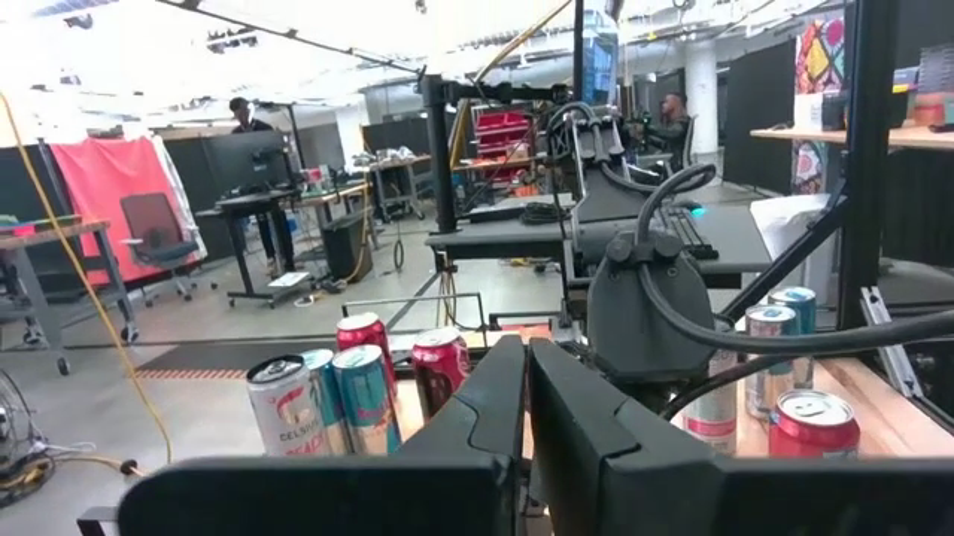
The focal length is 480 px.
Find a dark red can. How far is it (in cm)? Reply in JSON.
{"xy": [438, 352], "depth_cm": 53.6}
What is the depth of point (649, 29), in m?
4.892
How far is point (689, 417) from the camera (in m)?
0.544
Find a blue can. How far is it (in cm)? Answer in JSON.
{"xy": [359, 364], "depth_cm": 49.5}
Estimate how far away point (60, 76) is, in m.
4.601
